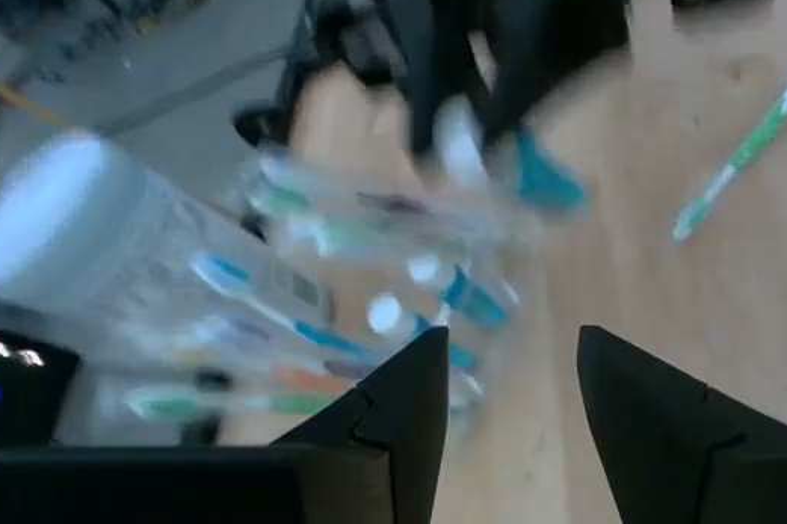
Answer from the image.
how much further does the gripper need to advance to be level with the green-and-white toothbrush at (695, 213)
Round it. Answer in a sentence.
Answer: Ignoring sideways offset, the green-and-white toothbrush at (695, 213) is ahead of the fingertips along the gripper's pointing direction by 8 inches.
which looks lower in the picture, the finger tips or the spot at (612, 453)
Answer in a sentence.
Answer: The spot at (612, 453) is lower in the picture.
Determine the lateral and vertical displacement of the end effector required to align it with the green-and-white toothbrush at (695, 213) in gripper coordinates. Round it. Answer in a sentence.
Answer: In the gripper frame, pointing the fingers straight at the green-and-white toothbrush at (695, 213) calls for a shift of 5 inches right and 1 inch down.
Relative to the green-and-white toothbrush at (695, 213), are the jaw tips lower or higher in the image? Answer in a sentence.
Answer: In the image, the jaw tips appear lower than the green-and-white toothbrush at (695, 213).
